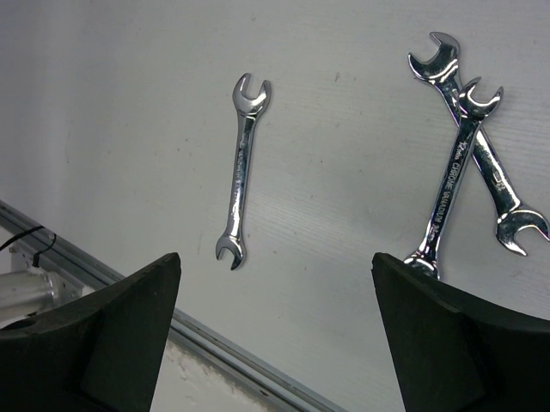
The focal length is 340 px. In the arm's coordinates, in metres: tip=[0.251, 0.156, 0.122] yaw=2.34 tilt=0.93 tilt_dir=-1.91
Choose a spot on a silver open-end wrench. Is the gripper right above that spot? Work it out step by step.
Silver open-end wrench: pixel (473, 112)
Going straight down, the gripper lands at: (365, 230)
Error right in the picture ~ 0.073 m
Error up in the picture ~ 0.083 m
Picture right, in the arm's axes = (cos(yaw), sin(yaw)) = (cos(2.34), sin(2.34)) = (-0.696, 0.718)
Picture up, in the arm's axes = (-sin(yaw), cos(yaw)) = (-0.718, -0.696)
Move = error right * picture right + error up * picture up = 0.073 * (-0.696, 0.718) + 0.083 * (-0.718, -0.696) = (-0.110, -0.005) m
Target = tip + move = (0.251, 0.156) + (-0.110, -0.005) = (0.141, 0.151) m
Length of the move = sqrt((-0.110)**2 + (-0.005)**2) = 0.110 m
Lined up (within 0.02 m)? 0.110 >= 0.02, so no
